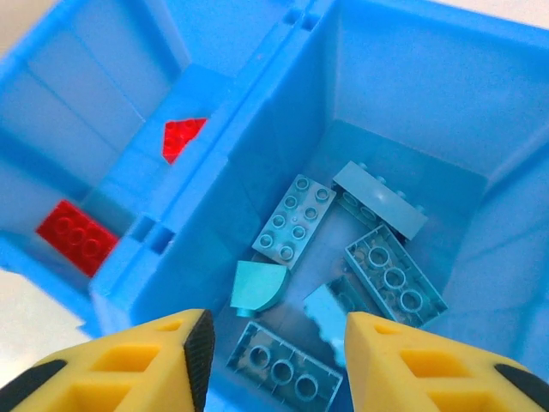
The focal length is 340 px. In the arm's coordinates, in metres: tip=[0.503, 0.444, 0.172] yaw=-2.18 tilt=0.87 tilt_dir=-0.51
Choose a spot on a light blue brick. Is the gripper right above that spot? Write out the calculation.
Light blue brick: at (405, 295)
Going straight down, the gripper lands at: (302, 338)
Error right in the image: about 0.065 m
Error up in the image: about 0.024 m
Image right, in the arm's axes = (cos(yaw), sin(yaw)) = (cos(-2.18), sin(-2.18)) = (-0.572, -0.820)
Image up, in the arm's axes = (-sin(yaw), cos(yaw)) = (0.820, -0.572)
Move = error right * image right + error up * image up = 0.065 * (-0.572, -0.820) + 0.024 * (0.820, -0.572) = (-0.017, -0.067) m
Target = tip + move = (0.503, 0.444) + (-0.017, -0.067) = (0.486, 0.377) m
Length of the move = sqrt((-0.017)^2 + (-0.067)^2) = 0.069 m
Lined up (within 0.02 m)? 0.069 >= 0.02, so no
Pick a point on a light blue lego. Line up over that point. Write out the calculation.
Light blue lego: at (304, 384)
Going straight down, the gripper lands at: (302, 338)
Error right in the image: about 0.002 m
Error up in the image: about -0.025 m
Image right, in the arm's axes = (cos(yaw), sin(yaw)) = (cos(-2.18), sin(-2.18)) = (-0.572, -0.820)
Image up, in the arm's axes = (-sin(yaw), cos(yaw)) = (0.820, -0.572)
Move = error right * image right + error up * image up = 0.002 * (-0.572, -0.820) + (-0.025) * (0.820, -0.572) = (-0.022, 0.013) m
Target = tip + move = (0.503, 0.444) + (-0.022, 0.013) = (0.481, 0.457) m
Length of the move = sqrt((-0.022)^2 + 0.013^2) = 0.026 m
Lined up to begin with (within 0.02 m)? 0.026 >= 0.02, so no
